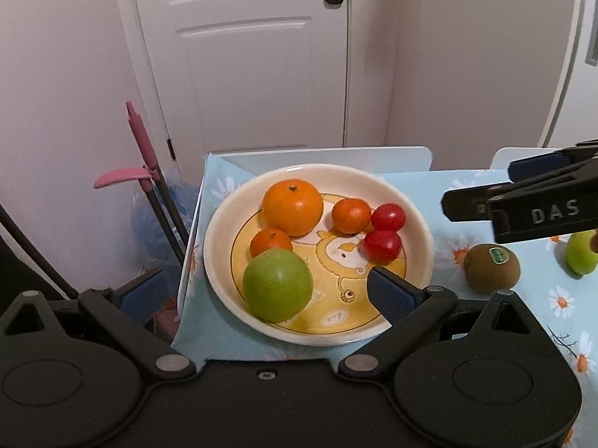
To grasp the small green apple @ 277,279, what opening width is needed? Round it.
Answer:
Close to 5 cm.
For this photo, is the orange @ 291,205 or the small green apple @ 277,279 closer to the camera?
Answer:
The small green apple is in front.
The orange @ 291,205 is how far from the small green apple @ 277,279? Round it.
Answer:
Roughly 9 cm in a straight line.
